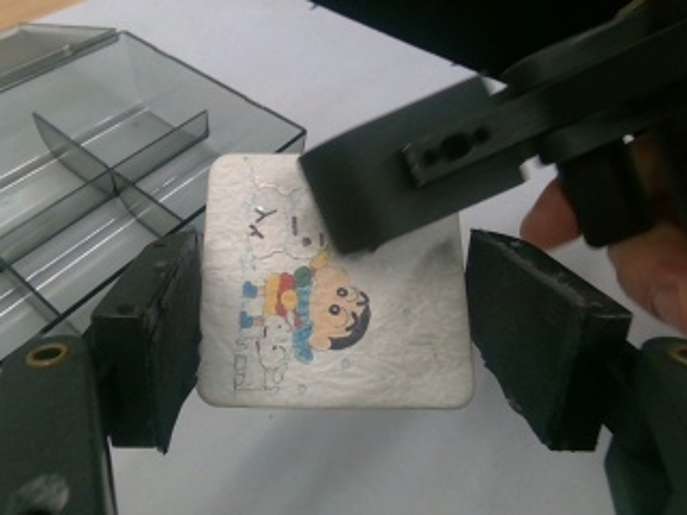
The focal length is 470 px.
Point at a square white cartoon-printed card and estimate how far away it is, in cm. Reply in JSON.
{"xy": [333, 329], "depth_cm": 8.7}
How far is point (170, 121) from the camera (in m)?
0.27
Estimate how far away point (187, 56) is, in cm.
31.5
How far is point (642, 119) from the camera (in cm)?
7.9
